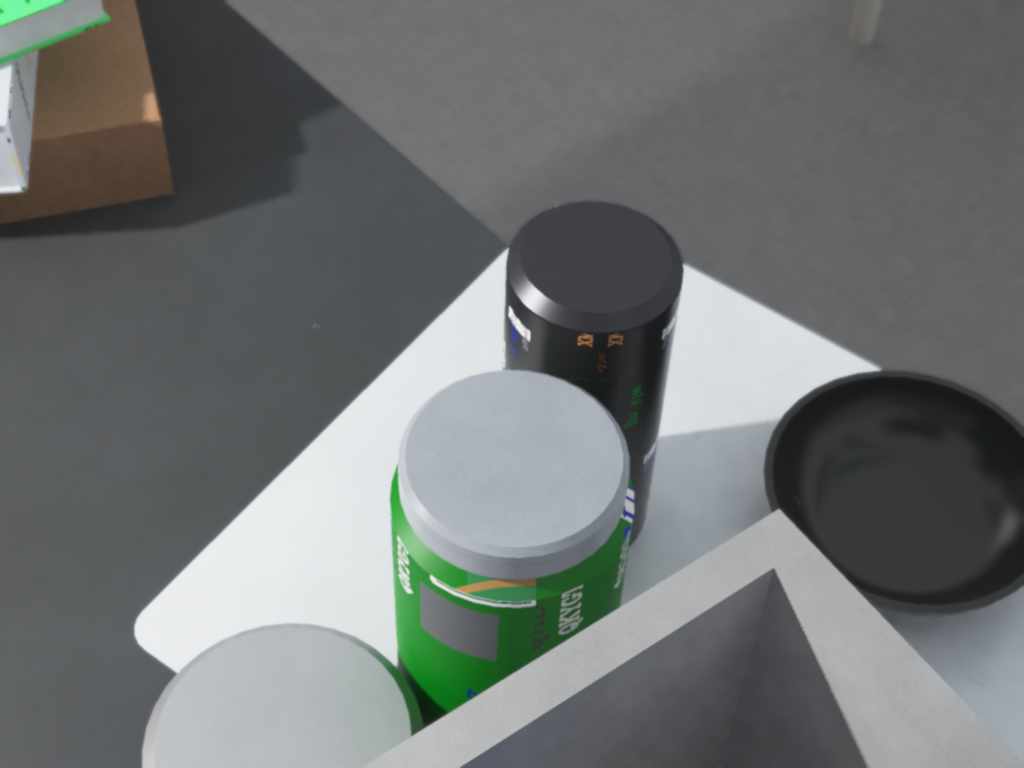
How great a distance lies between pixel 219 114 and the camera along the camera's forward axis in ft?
2.434

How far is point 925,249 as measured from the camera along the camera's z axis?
74.88 inches

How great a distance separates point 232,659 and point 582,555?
5.06 inches

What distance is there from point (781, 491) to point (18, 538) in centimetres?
26.7

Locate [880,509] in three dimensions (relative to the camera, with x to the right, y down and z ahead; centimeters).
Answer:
(13.1, 4.5, 61.7)

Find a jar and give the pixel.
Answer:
[503, 530]

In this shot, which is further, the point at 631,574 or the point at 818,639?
the point at 631,574

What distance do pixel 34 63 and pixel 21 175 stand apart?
67mm

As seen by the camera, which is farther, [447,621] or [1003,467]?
[1003,467]

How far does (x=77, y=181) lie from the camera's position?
2.268 ft

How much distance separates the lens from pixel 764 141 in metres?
2.001

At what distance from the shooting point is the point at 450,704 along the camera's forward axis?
1.751 ft

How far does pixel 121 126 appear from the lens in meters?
0.676

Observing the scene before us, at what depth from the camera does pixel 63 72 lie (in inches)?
27.27

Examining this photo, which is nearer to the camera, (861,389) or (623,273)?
(623,273)

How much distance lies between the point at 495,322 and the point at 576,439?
0.190 m

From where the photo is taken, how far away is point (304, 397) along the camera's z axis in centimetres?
64.8

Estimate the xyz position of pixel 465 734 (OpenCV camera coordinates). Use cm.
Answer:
(-1.2, 8.7, 43.1)
